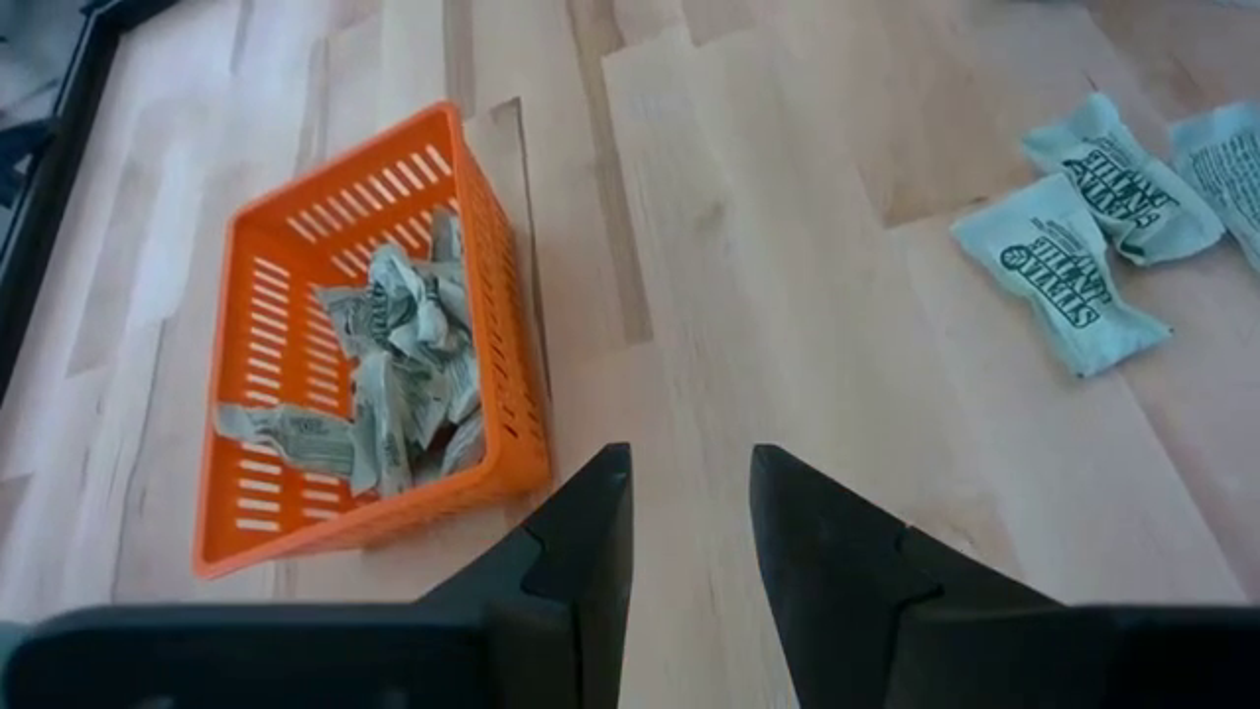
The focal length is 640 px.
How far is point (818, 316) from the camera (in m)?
0.214
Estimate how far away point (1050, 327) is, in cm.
18.6
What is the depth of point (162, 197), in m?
0.400
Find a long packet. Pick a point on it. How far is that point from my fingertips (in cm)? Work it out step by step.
Where the fingertips would meet: at (694, 472), depth ≈ 11.0 cm
Long packet: at (1034, 237), depth ≈ 19.3 cm
Forward = object depth − fingertip depth = 19.3 − 11.0 = 8.3 cm
Right of the fingertips ≈ 11.1 cm
Down from the fingertips ≈ -5.7 cm
Total distance = √(forward² + right² + down²) = √(8.3² + 11.1² + (-5.7)²) = 15.0 cm
